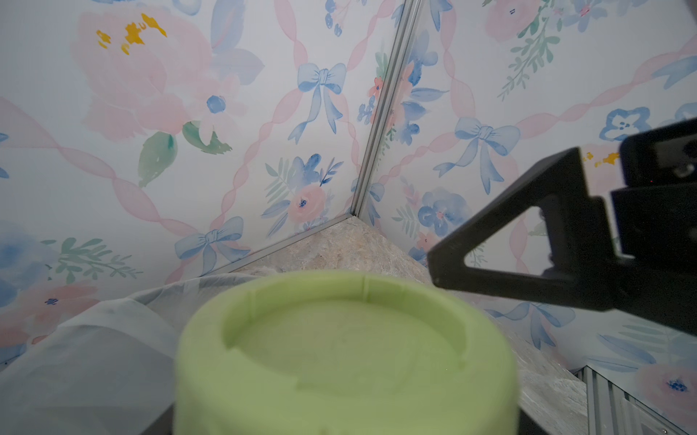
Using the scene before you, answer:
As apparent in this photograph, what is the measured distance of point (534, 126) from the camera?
0.521 meters

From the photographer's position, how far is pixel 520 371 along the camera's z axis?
52.4 centimetres

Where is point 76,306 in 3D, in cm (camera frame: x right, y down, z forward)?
(-43.5, 13.0, 39.5)

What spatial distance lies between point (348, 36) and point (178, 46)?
1.122 feet

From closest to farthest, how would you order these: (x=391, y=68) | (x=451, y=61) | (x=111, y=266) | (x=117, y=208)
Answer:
(x=117, y=208) < (x=111, y=266) < (x=451, y=61) < (x=391, y=68)

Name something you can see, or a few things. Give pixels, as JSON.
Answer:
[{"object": "green lid", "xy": [346, 346]}]

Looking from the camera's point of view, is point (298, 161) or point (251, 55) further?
point (298, 161)

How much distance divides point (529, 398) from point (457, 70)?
2.246ft

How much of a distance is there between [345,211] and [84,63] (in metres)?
0.686

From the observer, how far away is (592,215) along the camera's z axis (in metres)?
0.101

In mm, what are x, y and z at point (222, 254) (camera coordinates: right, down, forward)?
(-280, 71, 563)

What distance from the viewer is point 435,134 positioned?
66.4cm

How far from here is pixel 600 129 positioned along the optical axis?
457 millimetres

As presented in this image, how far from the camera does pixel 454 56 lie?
584 millimetres

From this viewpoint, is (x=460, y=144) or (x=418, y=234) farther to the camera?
(x=418, y=234)

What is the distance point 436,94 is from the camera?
63.5cm

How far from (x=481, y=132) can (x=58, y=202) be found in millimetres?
784

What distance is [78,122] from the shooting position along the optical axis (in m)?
0.305
